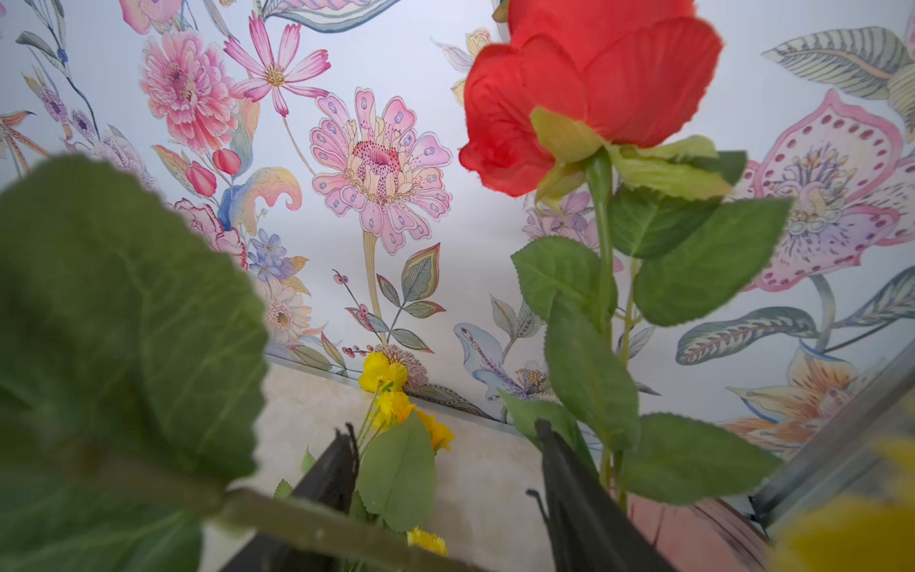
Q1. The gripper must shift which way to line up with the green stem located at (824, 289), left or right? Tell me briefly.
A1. Easy: right.

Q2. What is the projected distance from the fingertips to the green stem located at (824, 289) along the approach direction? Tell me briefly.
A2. Approx. 17.4 centimetres.

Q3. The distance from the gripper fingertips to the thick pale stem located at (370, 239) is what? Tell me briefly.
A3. About 29.4 centimetres from the thick pale stem located at (370, 239).

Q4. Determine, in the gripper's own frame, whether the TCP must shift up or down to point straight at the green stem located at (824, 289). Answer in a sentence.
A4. In the tool frame, the vertical direction toward the green stem located at (824, 289) is down.

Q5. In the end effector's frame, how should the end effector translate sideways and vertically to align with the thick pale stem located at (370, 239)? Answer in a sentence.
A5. The alignment correction needed for the thick pale stem located at (370, 239) in the end effector's frame is 9.0 centimetres to the left and 4.0 centimetres down.

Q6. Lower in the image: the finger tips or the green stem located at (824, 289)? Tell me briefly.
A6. In the image, the finger tips appear lower than the green stem located at (824, 289).

